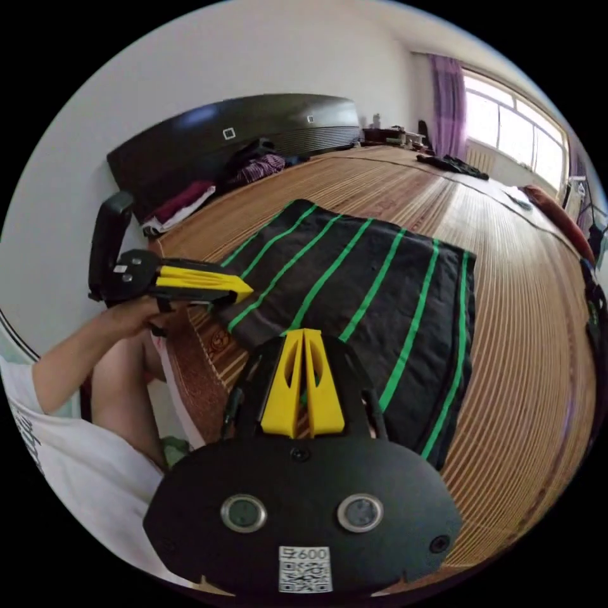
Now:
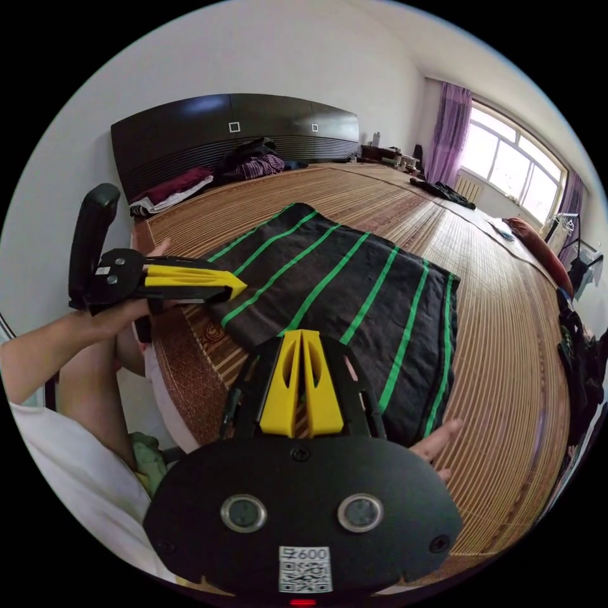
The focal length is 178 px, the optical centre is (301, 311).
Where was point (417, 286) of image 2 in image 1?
[427, 270]
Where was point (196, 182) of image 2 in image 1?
[199, 195]
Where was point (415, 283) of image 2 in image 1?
[424, 267]
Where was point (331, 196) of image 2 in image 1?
[333, 186]
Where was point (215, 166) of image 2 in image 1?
[216, 175]
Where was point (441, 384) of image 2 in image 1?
[454, 379]
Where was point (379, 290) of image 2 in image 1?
[383, 279]
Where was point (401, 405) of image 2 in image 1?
[405, 404]
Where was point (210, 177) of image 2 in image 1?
[212, 187]
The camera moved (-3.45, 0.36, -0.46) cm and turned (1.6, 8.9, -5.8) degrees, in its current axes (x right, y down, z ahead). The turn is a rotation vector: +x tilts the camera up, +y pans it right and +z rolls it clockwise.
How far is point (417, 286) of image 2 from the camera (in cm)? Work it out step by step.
Match in image 1: (427, 270)
Lens distortion: too large to triangulate
Estimated depth ~ 24.9 cm
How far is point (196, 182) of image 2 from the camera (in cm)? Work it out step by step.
Match in image 1: (199, 195)
Lens distortion: too large to triangulate
Estimated depth ~ 55.8 cm
